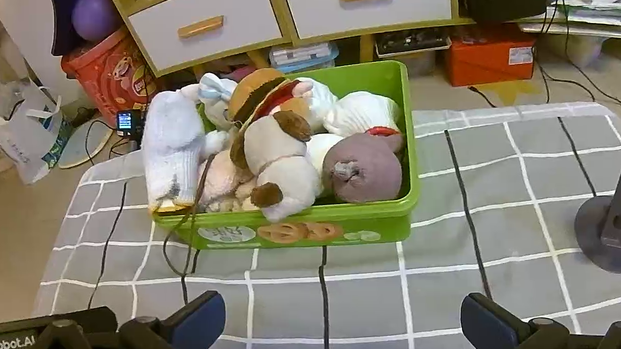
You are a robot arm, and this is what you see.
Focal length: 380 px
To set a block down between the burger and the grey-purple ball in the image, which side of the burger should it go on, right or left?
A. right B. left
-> A
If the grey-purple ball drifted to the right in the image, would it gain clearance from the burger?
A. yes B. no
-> A
